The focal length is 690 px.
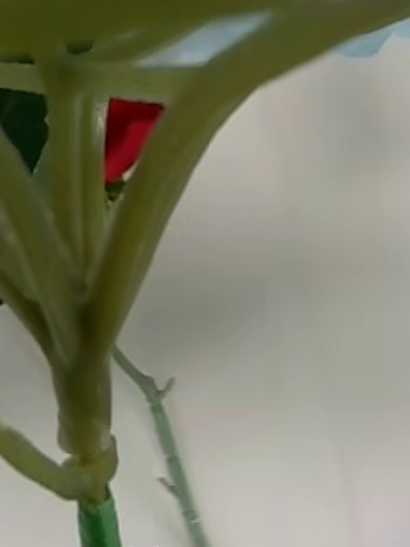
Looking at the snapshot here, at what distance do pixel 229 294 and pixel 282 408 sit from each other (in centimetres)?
6.7

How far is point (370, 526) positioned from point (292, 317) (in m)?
0.13

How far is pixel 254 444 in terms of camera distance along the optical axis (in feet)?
1.12

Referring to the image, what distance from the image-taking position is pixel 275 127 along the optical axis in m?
0.32

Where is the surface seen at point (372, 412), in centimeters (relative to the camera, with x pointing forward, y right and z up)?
(37.6, 8.6, -7.2)

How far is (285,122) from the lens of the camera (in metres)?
0.32

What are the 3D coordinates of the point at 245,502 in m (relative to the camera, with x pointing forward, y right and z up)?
(0.344, 0.019, -0.110)

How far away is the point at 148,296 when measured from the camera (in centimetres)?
30.2

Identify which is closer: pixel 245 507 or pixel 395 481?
pixel 245 507

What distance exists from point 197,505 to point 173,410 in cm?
5.0

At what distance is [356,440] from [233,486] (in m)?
0.07

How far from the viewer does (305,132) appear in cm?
32.9

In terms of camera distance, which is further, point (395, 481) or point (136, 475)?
point (395, 481)

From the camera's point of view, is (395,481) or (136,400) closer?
(136,400)

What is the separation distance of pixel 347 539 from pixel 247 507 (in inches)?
2.75

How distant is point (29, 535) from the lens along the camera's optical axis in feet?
0.95

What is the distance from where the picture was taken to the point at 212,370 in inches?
12.71

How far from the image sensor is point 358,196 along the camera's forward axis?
1.151 feet

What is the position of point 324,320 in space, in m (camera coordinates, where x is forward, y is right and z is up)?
(0.351, 0.058, -0.023)

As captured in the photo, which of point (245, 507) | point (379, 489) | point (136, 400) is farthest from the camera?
point (379, 489)

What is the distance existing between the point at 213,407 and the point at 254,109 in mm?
138

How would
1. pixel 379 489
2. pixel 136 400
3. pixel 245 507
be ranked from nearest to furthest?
pixel 136 400 → pixel 245 507 → pixel 379 489

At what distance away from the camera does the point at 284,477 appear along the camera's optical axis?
35.3 cm
